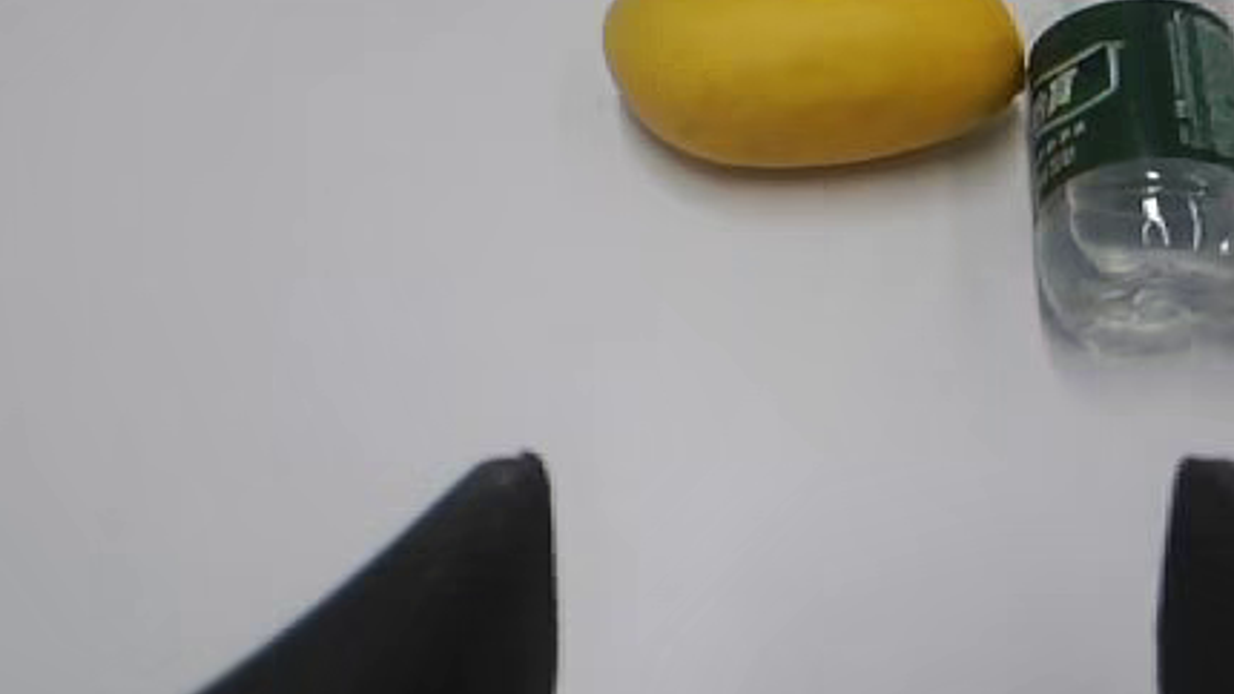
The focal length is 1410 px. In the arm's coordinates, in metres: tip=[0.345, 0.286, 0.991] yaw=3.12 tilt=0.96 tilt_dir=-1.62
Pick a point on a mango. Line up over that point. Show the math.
Mango: at (827, 53)
Going straight down, the gripper lands: below the picture
Gap right in the picture ≈ 0.005 m
Gap up in the picture ≈ 0.203 m
Picture right, in the arm's axes = (cos(yaw), sin(yaw)) = (cos(3.12), sin(3.12)) = (-1.000, 0.022)
Picture up, in the arm's axes = (-sin(yaw), cos(yaw)) = (-0.022, -1.000)
Move = gap right × picture right + gap up × picture up = 0.005 × (-1.000, 0.022) + 0.203 × (-0.022, -1.000) = (-0.009, -0.203) m
Goal = tip + move = (0.345, 0.286) + (-0.009, -0.203) = (0.336, 0.083) m
Length of the move = √((-0.009)² + (-0.203)²) = 0.203 m
Lined up before the move (within 0.02 m)? 0.203 ≥ 0.02, so no
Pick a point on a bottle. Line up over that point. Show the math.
Bottle: at (1152, 219)
Going straight down, the gripper lands: below the picture
Gap right in the picture ≈ 0.086 m
Gap up in the picture ≈ 0.152 m
Picture right, in the arm's axes = (cos(yaw), sin(yaw)) = (cos(3.12), sin(3.12)) = (-1.000, 0.022)
Picture up, in the arm's axes = (-sin(yaw), cos(yaw)) = (-0.022, -1.000)
Move = gap right × picture right + gap up × picture up = 0.086 × (-1.000, 0.022) + 0.152 × (-0.022, -1.000) = (-0.089, -0.150) m
Goal = tip + move = (0.345, 0.286) + (-0.089, -0.150) = (0.256, 0.136) m
Length of the move = √((-0.089)² + (-0.150)²) = 0.174 m
Lined up before the move (within 0.02 m)? 0.174 ≥ 0.02, so no
